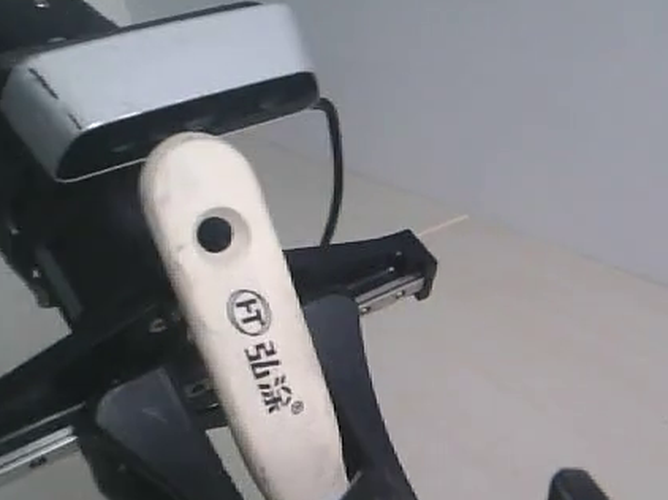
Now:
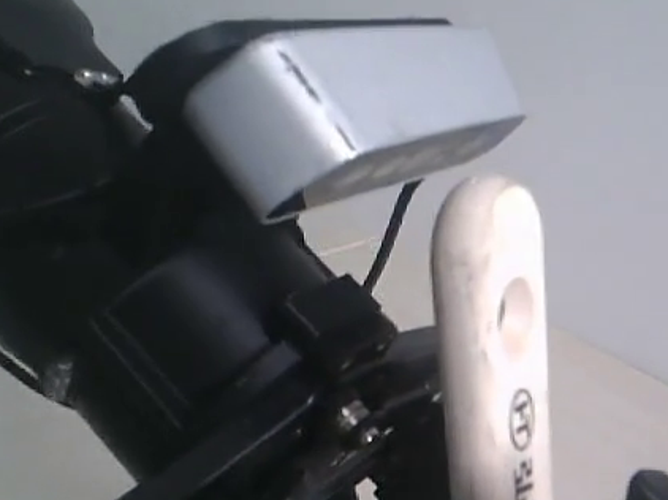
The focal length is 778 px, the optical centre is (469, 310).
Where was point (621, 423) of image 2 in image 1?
out of view
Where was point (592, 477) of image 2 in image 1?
[652, 400]
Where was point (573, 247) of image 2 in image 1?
[633, 195]
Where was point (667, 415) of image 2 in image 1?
out of view
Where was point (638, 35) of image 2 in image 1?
out of view
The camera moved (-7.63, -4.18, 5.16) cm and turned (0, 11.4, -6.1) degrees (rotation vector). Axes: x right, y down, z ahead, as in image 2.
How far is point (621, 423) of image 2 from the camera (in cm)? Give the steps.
Same point in image 1: out of view, so can't triangulate
Depth ≈ 61.1 cm
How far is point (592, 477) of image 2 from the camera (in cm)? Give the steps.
Same point in image 1: (652, 400)
Lens distortion: small
Without the rotation = (652, 400) rotated by (0, -11.4, 6.1) degrees = (484, 408)
Disparity in x = 484 − 592 = -108 px
Pixels from centre = 484 − 469 = 15 px
Depth = (focal length × move right − pixels from centre × move ahead) ÷ disparity = (778 × (-7.63) − 15 × 5.16) ÷ (-108) = (-5936.14 − 77.4) ÷ (-108) = -6013.54 ÷ (-108) = 55.7 cm
